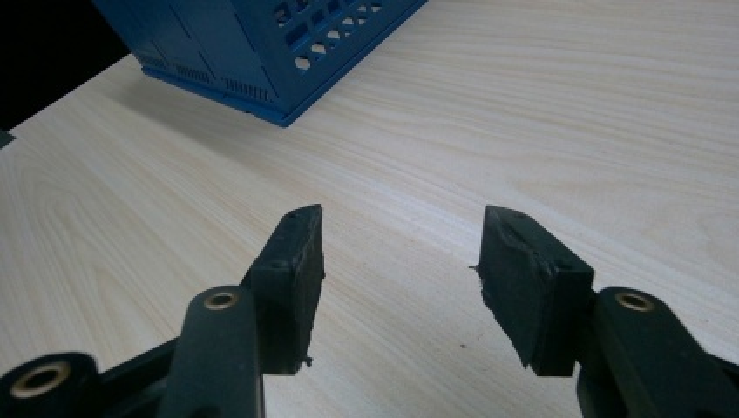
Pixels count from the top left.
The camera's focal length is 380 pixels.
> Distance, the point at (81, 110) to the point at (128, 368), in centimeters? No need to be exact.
About 44 centimeters, straight-line.
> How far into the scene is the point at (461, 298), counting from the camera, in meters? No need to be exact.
Somewhere near 0.17 meters.
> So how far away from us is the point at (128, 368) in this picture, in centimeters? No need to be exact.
The depth is 6 centimeters.
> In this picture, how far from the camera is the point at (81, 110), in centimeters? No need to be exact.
It's 39 centimeters away.
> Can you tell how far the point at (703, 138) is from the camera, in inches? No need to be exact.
I'd estimate 7 inches.
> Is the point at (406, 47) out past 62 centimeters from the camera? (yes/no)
No.
